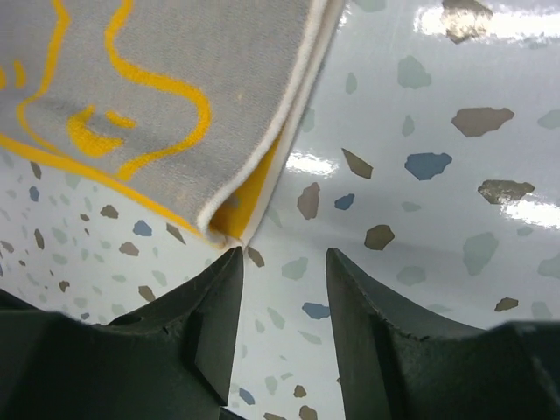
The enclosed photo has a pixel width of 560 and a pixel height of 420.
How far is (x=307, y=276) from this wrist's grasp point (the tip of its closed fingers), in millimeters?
51

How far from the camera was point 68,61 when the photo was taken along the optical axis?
21.1cm

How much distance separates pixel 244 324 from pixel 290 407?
0.069 meters

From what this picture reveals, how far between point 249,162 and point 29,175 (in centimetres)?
22.3

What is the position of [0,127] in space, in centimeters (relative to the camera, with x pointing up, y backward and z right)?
(6.0, -23.4, -19.7)

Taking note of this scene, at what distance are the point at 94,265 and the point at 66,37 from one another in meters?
0.170

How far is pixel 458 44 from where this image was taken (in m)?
0.131

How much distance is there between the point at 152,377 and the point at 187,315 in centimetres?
2.3

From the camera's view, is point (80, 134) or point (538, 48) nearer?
point (538, 48)

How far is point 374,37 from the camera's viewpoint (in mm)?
142

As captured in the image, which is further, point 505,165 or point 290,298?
point 290,298

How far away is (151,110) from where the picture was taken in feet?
0.638

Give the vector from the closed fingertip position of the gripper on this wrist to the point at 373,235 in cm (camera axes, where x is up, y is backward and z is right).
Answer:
(0.8, -2.2, 4.4)

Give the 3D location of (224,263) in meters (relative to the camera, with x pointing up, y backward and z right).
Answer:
(-0.017, -0.121, -0.022)

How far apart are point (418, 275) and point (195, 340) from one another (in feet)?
0.414

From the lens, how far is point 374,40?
143 mm

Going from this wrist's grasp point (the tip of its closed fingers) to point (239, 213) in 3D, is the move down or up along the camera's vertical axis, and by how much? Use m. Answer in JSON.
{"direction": "up", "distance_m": 0.019}

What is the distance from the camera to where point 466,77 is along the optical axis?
13.3 centimetres

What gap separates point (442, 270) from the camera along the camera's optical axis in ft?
0.533

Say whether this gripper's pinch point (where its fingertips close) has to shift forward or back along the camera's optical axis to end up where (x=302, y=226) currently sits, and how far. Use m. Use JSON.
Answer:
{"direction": "forward", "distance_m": 0.038}

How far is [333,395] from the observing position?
0.218 m

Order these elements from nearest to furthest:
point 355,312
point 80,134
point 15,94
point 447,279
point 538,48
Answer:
point 355,312 → point 538,48 → point 447,279 → point 80,134 → point 15,94

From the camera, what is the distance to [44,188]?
27.7 cm

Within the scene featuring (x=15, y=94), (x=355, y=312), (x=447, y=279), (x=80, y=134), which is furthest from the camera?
(x=15, y=94)

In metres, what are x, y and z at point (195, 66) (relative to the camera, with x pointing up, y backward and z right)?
(0.078, -0.178, -0.048)

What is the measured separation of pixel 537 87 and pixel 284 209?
121mm

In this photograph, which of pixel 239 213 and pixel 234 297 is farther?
pixel 239 213
